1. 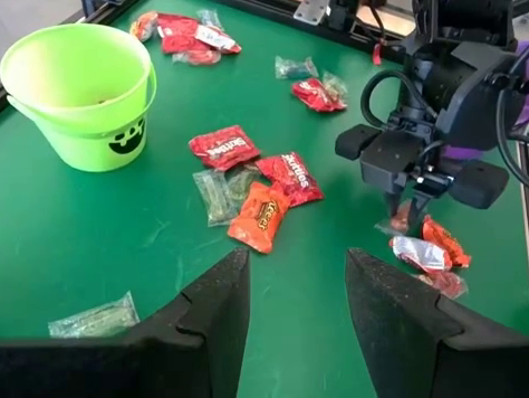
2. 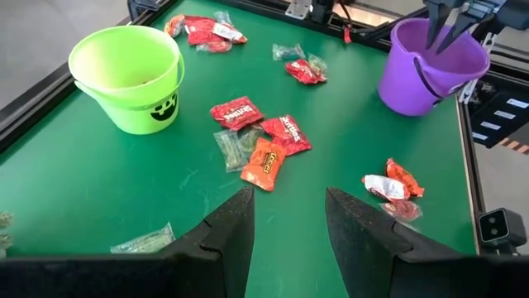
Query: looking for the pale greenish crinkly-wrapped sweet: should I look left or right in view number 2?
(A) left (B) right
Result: (A)
